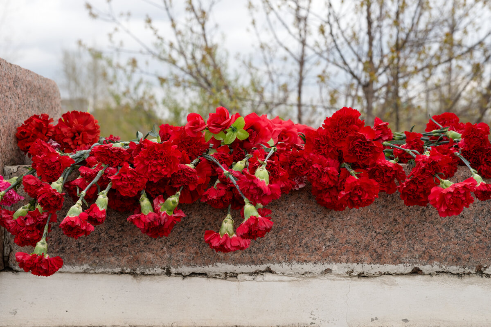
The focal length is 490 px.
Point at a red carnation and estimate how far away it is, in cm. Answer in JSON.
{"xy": [452, 196], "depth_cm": 65.0}
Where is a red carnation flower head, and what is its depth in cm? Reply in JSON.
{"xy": [157, 160], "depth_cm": 66.2}
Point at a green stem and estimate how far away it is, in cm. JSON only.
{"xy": [402, 148], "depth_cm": 72.5}
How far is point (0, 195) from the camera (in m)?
0.697
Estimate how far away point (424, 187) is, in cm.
69.1
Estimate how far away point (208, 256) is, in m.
0.786
